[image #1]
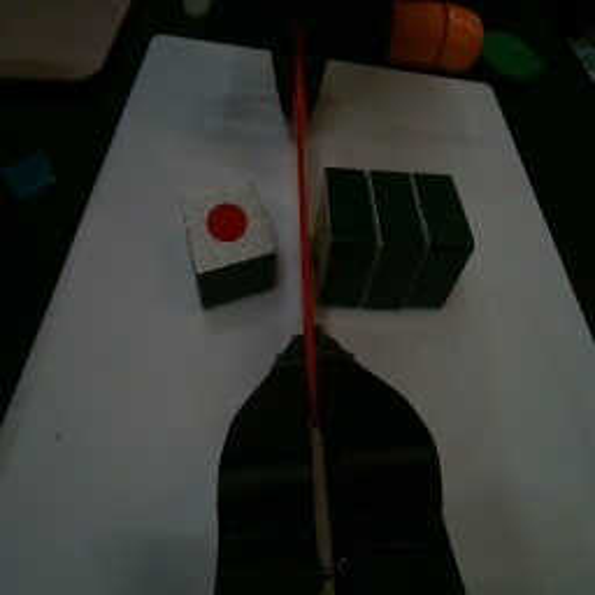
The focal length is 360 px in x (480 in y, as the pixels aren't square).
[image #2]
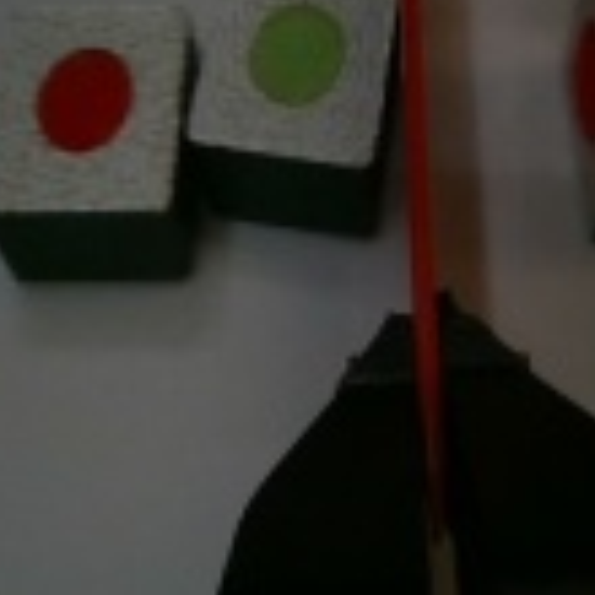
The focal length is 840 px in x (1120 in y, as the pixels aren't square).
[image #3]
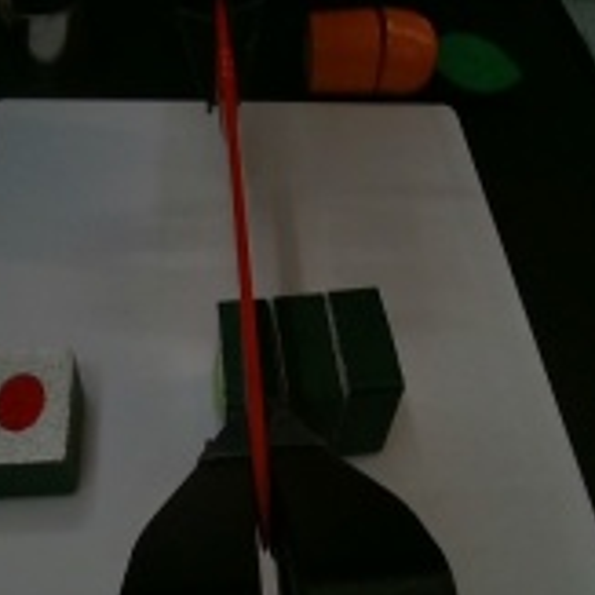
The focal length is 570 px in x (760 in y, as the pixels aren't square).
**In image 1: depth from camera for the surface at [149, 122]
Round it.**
The surface at [149, 122] is at a depth of 21 centimeters.

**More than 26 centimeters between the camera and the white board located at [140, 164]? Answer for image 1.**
no

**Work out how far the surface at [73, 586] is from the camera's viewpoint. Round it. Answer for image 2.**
The camera depth at the surface at [73, 586] is 14 centimeters.

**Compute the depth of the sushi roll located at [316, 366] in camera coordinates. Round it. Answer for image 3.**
In camera coordinates, the sushi roll located at [316, 366] has a depth of 20 centimeters.

